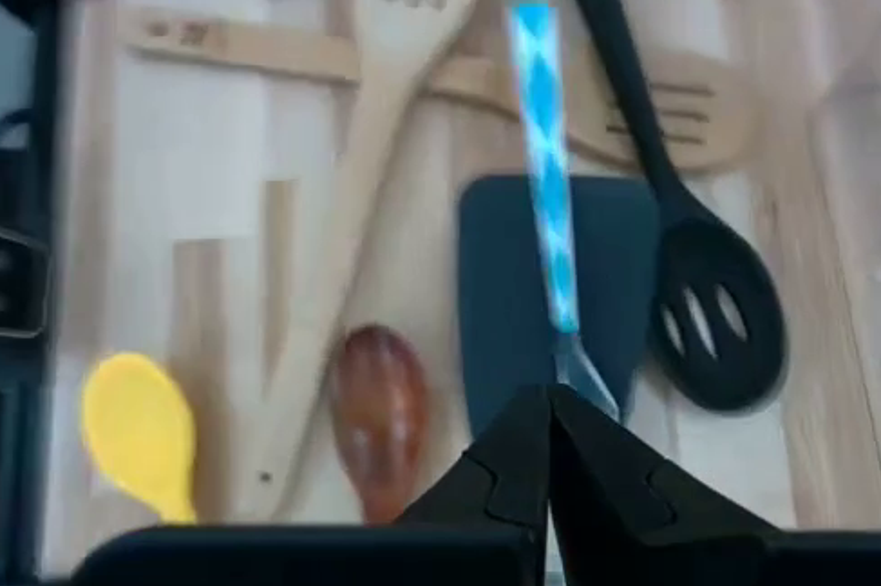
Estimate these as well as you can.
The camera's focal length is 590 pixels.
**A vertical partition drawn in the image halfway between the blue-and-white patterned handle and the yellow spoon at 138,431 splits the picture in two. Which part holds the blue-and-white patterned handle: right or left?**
Right

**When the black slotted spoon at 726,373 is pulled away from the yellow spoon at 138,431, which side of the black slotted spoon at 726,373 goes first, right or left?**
Right

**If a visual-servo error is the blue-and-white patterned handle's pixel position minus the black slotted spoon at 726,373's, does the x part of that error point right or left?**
Left

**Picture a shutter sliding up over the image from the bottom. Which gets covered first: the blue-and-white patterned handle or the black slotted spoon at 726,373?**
The black slotted spoon

